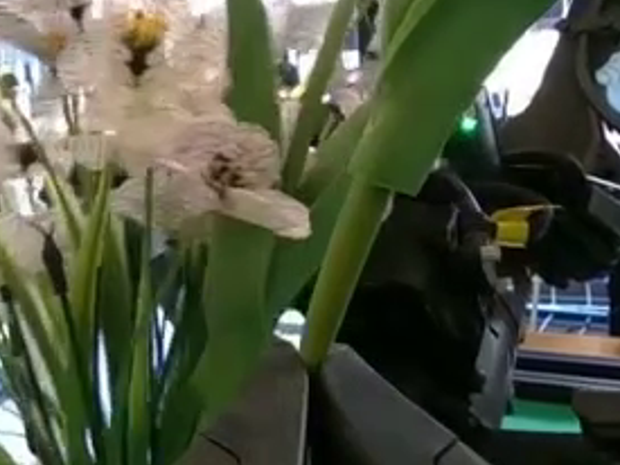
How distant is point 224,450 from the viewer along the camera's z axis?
2.74 inches

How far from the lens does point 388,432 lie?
76 mm

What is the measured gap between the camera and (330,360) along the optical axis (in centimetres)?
9.7

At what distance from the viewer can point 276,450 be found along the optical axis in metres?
0.070

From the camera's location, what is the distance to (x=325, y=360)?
9.7 cm

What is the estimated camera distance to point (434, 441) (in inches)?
2.91
